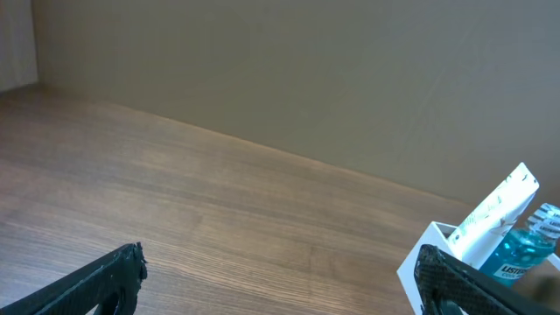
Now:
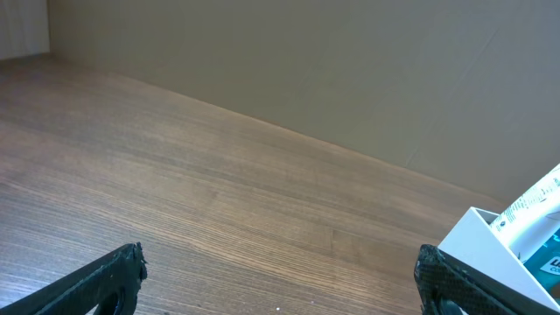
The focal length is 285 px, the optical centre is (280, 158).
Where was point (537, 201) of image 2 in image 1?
[483, 217]
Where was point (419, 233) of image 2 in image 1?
[393, 244]
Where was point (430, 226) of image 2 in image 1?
[404, 236]
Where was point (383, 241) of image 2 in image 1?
[358, 255]
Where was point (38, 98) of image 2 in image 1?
[30, 132]
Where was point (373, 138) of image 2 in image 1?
[351, 153]
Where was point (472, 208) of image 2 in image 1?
[432, 223]
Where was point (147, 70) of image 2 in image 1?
[134, 97]
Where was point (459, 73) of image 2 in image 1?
[427, 91]
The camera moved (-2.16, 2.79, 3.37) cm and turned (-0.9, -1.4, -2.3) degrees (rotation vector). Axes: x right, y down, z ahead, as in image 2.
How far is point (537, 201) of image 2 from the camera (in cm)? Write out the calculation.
Same point in image 1: (483, 217)
Lens distortion: small
With the camera's turn undone = (483, 217) rotated by (0.9, 1.4, 2.3) degrees = (490, 222)
Shift in x = 490 − 537 = -47 px
Pixels from centre = 490 − 280 = 210 px
Depth = (focal length × move right − pixels from centre × move ahead) / shift = (285 × (-2.16) − 210 × 3.37) / (-47) = (-615.6 − 707.7) / (-47) = -1323.3 / (-47) = 28.2 cm
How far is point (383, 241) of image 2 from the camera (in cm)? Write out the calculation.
Same point in image 1: (358, 255)
Lens distortion: small
With the camera's turn undone = (358, 255) rotated by (0.9, 1.4, 2.3) degrees = (361, 254)
Shift in x = 361 − 383 = -22 px
Pixels from centre = 361 − 280 = 81 px
Depth = (focal length × move right − pixels from centre × move ahead) / shift = (285 × (-2.16) − 81 × 3.37) / (-22) = (-615.6 − 272.97) / (-22) = -888.57 / (-22) = 40.4 cm
